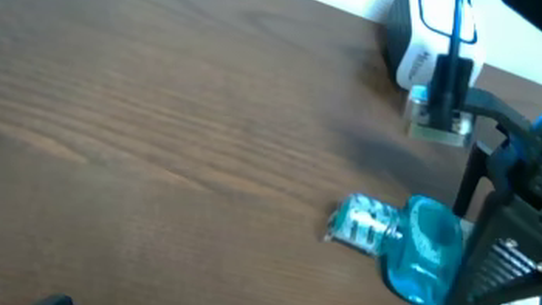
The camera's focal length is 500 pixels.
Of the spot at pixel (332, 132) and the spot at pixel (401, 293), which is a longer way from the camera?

It would be the spot at pixel (332, 132).

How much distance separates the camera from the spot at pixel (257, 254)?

29.9 cm.

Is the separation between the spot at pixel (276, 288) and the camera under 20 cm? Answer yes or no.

No.

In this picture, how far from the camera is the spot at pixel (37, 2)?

Approximately 40.5 cm.

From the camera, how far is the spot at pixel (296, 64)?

47.7 cm, roughly.

